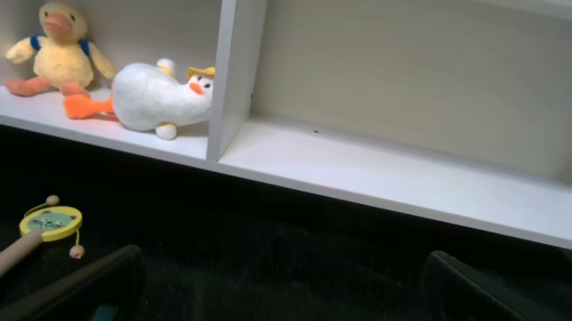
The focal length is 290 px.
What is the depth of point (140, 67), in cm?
32.7
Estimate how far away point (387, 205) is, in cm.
31.9
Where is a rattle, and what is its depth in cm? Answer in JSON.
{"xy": [50, 223], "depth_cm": 28.4}
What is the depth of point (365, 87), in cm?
44.9
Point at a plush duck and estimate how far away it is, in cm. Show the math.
Pixel: (155, 103)
Edges: (133, 129), (144, 64)
Span in the image = sqrt((144 - 133)^2 + (129 - 64)^2) = 66 px
Real span ≈ 7.5 cm
Distance = focal length * real span / span in the image = 290 * 7.5 / 66 = 33.0 cm
